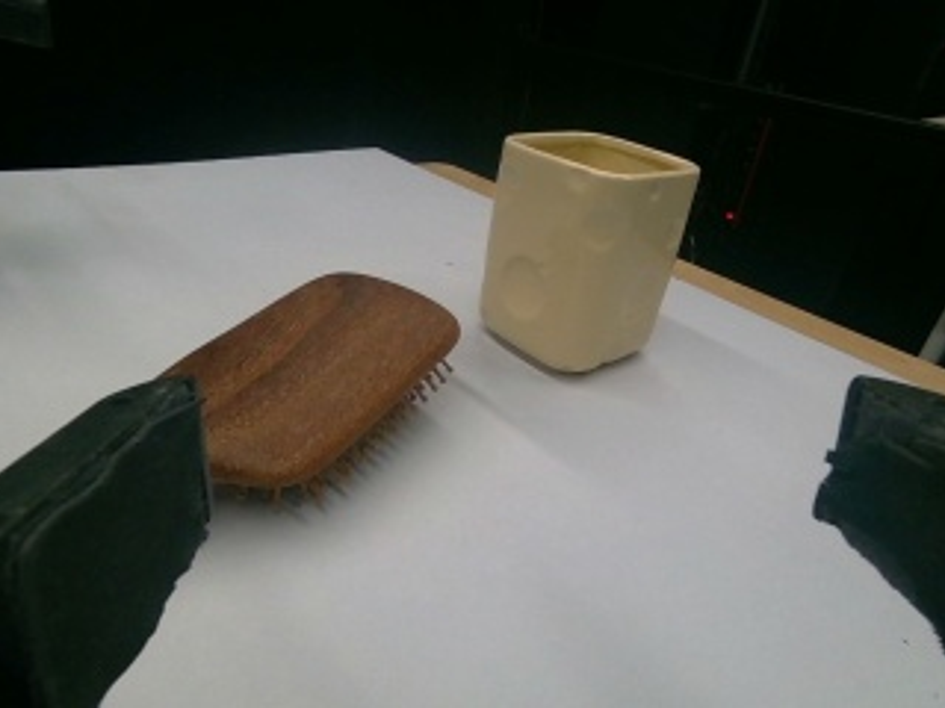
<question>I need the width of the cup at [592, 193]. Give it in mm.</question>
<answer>approx. 96 millimetres</answer>
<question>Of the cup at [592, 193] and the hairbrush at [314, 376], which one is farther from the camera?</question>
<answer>the cup</answer>
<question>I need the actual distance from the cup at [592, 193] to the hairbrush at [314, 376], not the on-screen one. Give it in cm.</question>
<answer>approx. 14.8 centimetres</answer>
